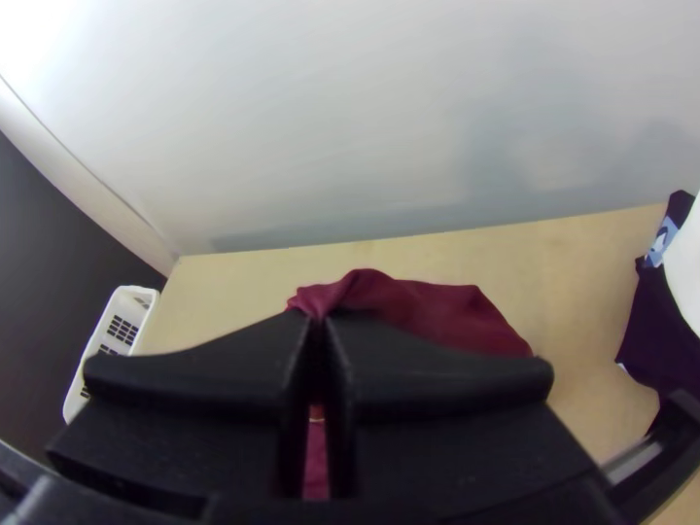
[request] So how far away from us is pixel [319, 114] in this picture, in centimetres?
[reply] Pixel [319, 114] lies at roughly 50.3 cm from the camera.
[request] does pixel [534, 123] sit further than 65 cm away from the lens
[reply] no
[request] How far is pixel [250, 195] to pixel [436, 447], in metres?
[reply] Measured in 3D, the distance from pixel [250, 195] to pixel [436, 447] is 0.781 m.
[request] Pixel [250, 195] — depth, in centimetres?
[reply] From the viewpoint of this photo, pixel [250, 195] is 75.6 cm away.
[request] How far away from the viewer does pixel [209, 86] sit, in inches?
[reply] Seen from the camera, pixel [209, 86] lies at a depth of 19.4 in.
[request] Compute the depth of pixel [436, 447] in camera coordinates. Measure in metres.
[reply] The estimated depth of pixel [436, 447] from the camera is 0.037 m.
